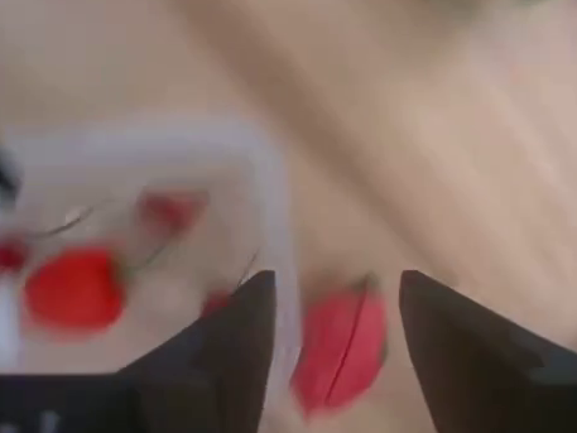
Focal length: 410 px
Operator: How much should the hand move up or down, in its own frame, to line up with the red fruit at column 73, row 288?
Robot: down: 36 millimetres
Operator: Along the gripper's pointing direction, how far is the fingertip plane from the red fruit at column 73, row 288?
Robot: about 56 millimetres
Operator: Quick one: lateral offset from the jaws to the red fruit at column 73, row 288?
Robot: left: 110 millimetres
